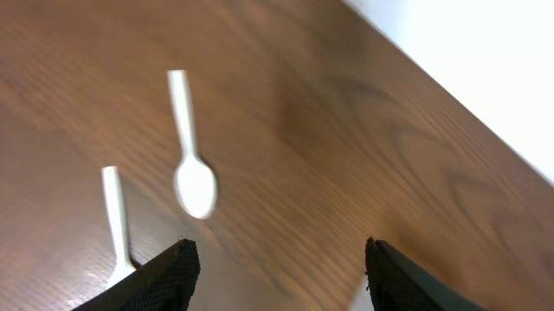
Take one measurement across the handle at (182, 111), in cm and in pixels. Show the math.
Physical span ≈ 9.8 cm
Opposite edges: (176, 70), (190, 153)
Apparent span = √((190 − 176)² + (153 − 70)²) = 84 px
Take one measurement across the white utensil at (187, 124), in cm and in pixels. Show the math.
Physical span ≈ 17.0 cm
Opposite edges: (182, 70), (198, 217)
Apparent span = √((198 − 182)² + (217 − 70)²) = 148 px
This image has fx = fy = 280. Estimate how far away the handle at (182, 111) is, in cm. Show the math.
Depth = focal length × physical span ÷ apparent span = 280 × 9.8 ÷ 84 = 32.7 cm
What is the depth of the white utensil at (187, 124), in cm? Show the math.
Depth = focal length × physical span ÷ apparent span = 280 × 17.0 ÷ 148 = 32.2 cm
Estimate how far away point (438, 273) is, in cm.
37.6
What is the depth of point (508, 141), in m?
0.41
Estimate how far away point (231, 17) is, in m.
0.35
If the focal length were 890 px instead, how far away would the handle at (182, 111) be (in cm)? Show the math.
Depth = focal length × physical span ÷ apparent span = 890 × 9.8 ÷ 84 = 103.8 cm
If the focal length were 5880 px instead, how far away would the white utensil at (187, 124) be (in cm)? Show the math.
Depth = focal length × physical span ÷ apparent span = 5880 × 17.0 ÷ 148 = 675.4 cm
